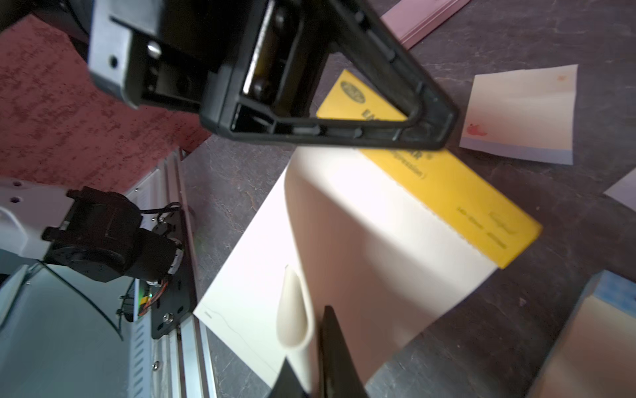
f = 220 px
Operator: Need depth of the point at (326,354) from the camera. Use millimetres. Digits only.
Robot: 62
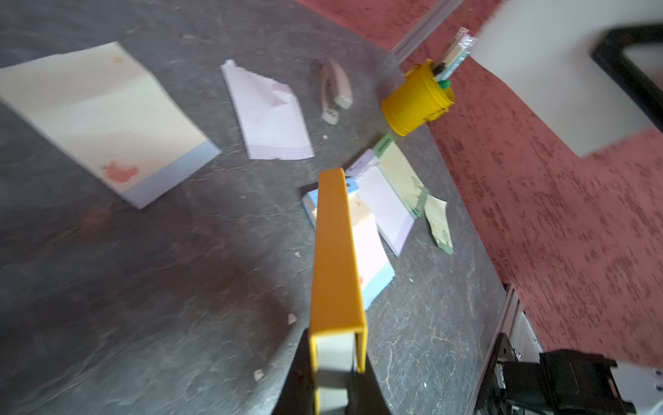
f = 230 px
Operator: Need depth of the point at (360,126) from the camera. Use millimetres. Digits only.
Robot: 434
